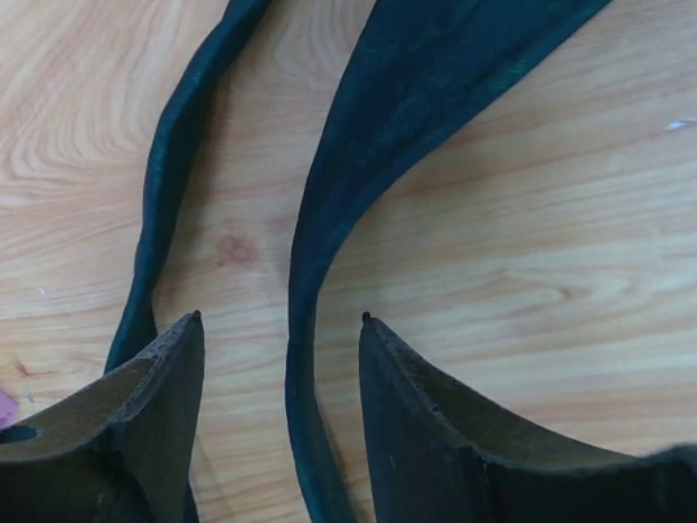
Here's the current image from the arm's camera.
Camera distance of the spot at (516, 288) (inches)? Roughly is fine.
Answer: It's roughly 6in from the lens.
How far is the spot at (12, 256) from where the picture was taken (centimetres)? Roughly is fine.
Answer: Its depth is about 22cm.
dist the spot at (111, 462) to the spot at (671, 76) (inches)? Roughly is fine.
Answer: Close to 6in.
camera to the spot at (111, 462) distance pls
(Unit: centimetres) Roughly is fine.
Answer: Roughly 6cm from the viewpoint.
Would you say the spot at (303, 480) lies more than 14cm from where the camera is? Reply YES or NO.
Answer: YES
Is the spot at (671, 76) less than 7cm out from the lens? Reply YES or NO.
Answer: NO
